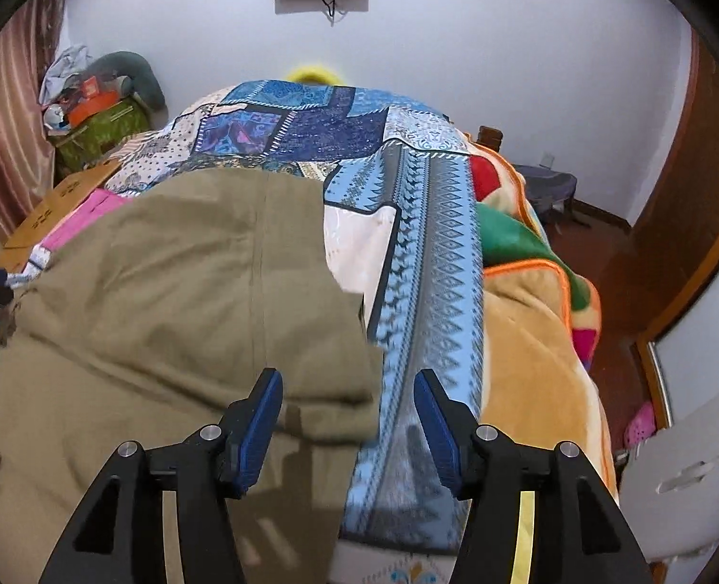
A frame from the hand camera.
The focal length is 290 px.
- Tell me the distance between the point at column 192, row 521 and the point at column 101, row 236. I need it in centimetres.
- 20.9 centimetres
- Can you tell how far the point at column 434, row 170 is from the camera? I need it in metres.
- 0.329 metres
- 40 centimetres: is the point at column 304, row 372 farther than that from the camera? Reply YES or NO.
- NO
